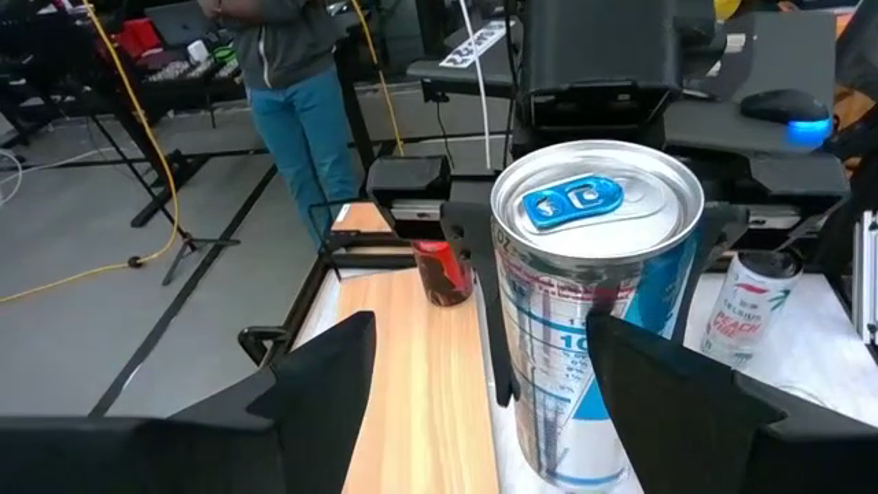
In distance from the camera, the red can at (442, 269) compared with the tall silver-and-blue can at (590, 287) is farther.
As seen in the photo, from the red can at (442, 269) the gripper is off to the right.
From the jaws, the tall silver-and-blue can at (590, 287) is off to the right as seen in the photo.
